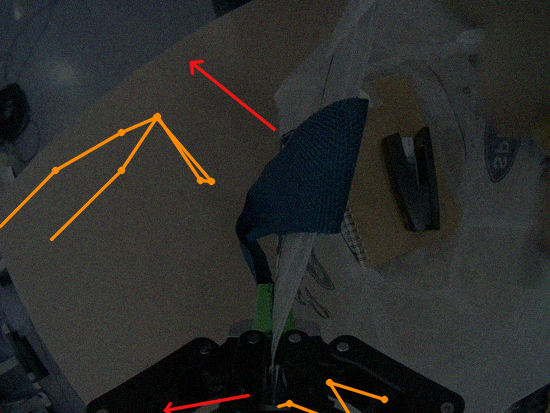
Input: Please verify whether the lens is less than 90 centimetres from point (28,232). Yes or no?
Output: Yes
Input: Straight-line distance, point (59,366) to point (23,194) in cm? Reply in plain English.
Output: Point (59,366) and point (23,194) are 29.6 centimetres apart.
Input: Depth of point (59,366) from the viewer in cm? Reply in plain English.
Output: The depth of point (59,366) is 39.7 centimetres.
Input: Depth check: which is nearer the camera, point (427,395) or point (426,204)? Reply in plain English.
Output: Of point (426,204) and point (427,395), the one nearer the lens is point (427,395).
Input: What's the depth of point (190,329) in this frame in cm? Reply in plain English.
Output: The z-distance from the camera to point (190,329) is 38.5 centimetres.
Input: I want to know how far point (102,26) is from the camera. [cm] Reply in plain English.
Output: Point (102,26) sits 121.4 centimetres from the camera.
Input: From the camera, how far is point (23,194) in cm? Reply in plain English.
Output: Point (23,194) lies at roughly 38.0 centimetres from the camera.
